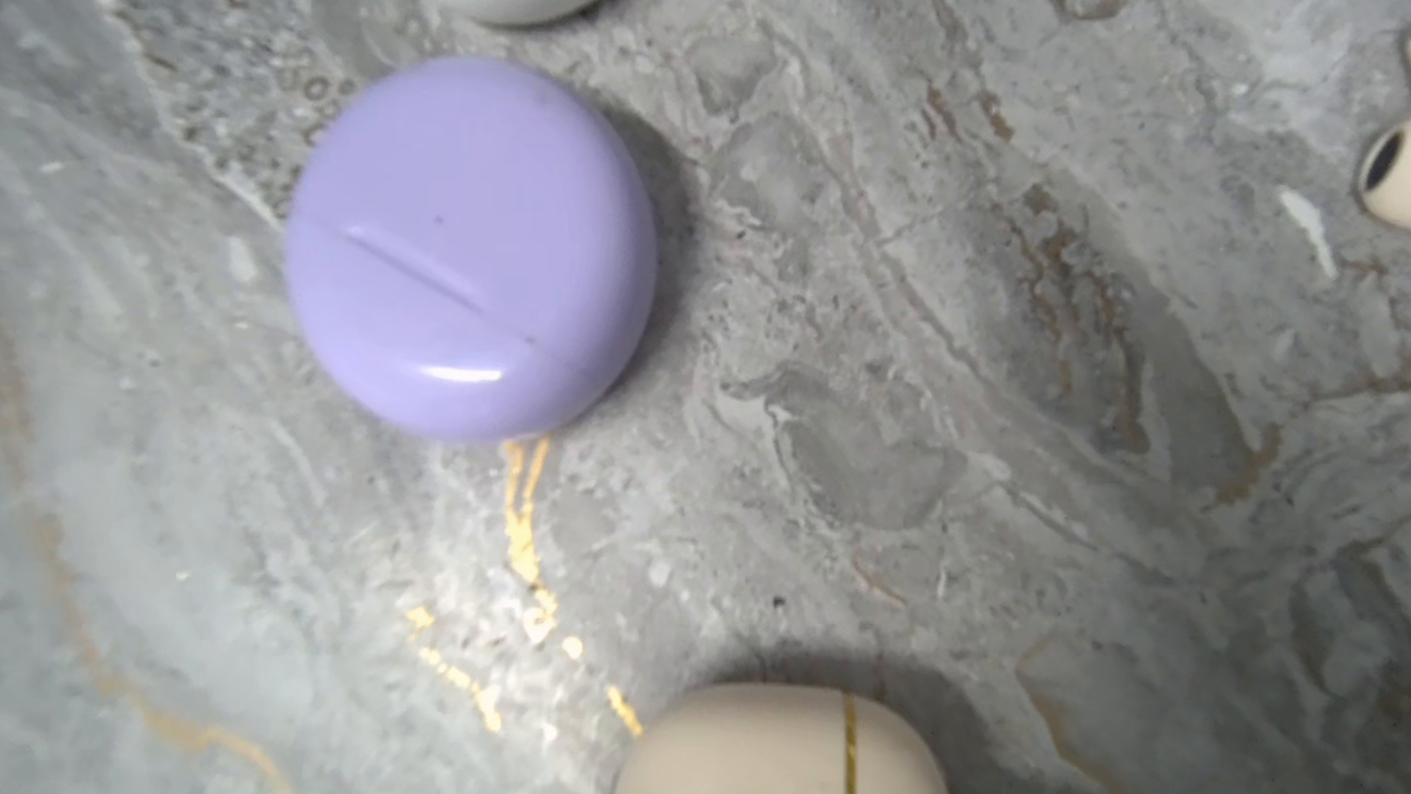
What's the minimum gripper opening that fits around the lavender glossy oval case at column 469, row 249? No need to be exact.
47 millimeters
distance from the lavender glossy oval case at column 469, row 249 to the cream rounded plastic charging case at column 761, row 788? No need to be exact.
71 millimeters
